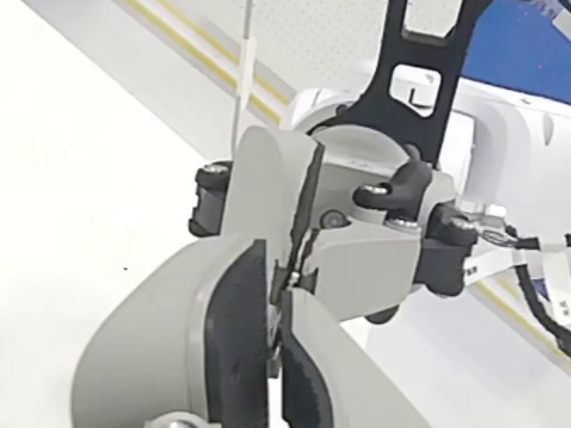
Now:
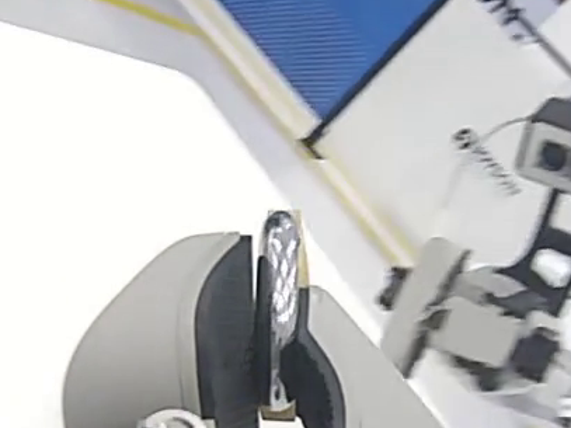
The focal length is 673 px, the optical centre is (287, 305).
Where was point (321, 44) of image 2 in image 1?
out of view
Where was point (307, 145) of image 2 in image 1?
out of view
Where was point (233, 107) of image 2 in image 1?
out of view
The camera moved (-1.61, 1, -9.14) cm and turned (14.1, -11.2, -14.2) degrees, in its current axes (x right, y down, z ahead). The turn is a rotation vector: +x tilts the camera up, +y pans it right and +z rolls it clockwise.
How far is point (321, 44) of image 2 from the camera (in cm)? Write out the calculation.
Match in image 1: out of view, so can't triangulate
Depth by eye ≈ 334.9 cm
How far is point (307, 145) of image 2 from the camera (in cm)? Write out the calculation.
Match in image 1: out of view, so can't triangulate
Depth by eye ≈ 352.7 cm
